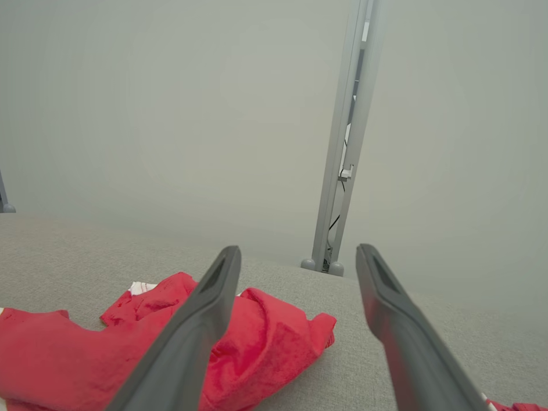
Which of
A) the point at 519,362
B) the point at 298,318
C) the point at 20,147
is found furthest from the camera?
the point at 20,147

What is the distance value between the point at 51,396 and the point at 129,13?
0.778m

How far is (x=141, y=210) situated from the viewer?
832 mm

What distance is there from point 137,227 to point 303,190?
0.497m

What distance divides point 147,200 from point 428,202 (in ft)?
2.378

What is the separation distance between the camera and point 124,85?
2.434 ft

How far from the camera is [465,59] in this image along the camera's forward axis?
0.554 meters

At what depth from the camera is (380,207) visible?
0.676 meters

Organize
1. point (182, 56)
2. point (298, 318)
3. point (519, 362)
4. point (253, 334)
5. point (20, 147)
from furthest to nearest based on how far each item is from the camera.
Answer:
point (20, 147) → point (182, 56) → point (519, 362) → point (298, 318) → point (253, 334)

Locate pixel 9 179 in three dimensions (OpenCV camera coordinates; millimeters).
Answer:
(-811, -78, 918)

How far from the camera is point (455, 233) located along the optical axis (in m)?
0.642

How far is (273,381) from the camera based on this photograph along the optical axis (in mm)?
183

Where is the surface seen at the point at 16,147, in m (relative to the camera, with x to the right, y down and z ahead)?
(-0.747, -0.168, 0.876)

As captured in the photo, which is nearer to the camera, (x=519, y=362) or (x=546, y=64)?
(x=519, y=362)

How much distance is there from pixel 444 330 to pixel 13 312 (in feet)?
1.485

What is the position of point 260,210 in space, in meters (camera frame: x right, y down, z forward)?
(-0.036, 0.013, 0.746)

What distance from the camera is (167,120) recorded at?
74.2 cm

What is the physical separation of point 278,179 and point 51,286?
48.7 cm

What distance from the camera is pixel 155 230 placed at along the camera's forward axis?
2.751ft

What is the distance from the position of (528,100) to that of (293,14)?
0.505 metres

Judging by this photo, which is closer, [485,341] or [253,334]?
[253,334]

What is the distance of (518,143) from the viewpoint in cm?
56.2
